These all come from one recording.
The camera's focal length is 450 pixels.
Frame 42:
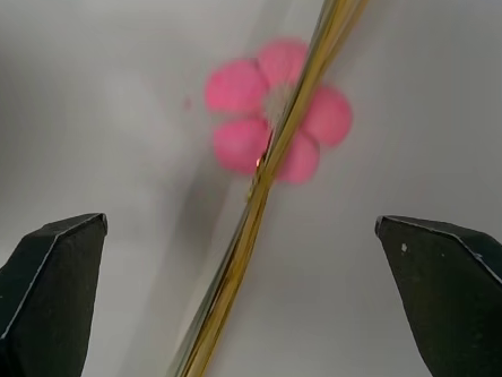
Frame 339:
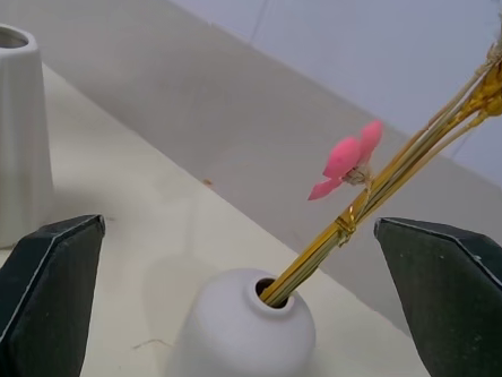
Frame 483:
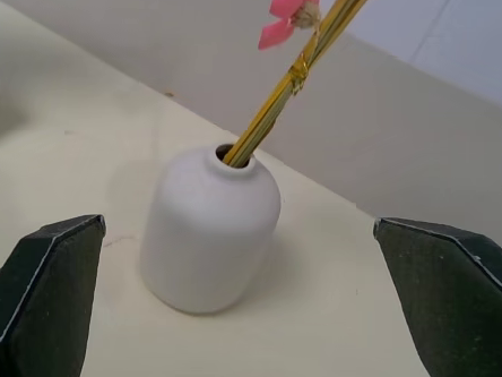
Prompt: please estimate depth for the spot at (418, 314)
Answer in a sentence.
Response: It's about 8.9 cm away.

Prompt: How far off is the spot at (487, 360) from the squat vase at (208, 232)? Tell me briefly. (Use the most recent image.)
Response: Roughly 16.0 cm in a straight line.

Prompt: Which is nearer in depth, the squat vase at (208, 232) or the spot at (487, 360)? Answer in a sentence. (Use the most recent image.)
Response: The spot at (487, 360) is closer.

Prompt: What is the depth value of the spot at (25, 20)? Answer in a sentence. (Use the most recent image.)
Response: It's about 47.6 cm away.

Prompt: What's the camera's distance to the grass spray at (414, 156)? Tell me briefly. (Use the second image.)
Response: Looks like 20.1 cm.

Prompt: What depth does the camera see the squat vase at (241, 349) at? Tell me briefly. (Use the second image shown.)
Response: About 22.2 cm.

